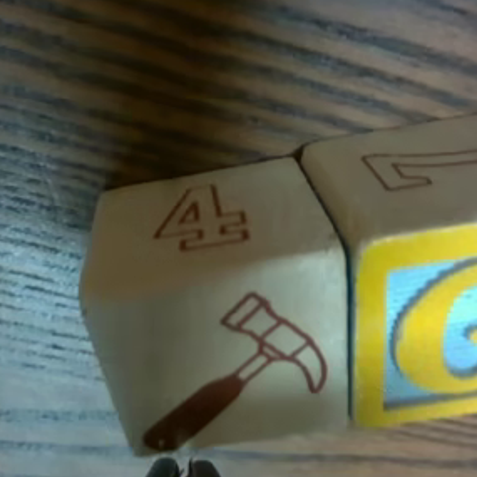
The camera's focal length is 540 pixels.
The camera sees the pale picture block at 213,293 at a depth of 2.4 inches.
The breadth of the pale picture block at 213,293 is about 1.2 inches.
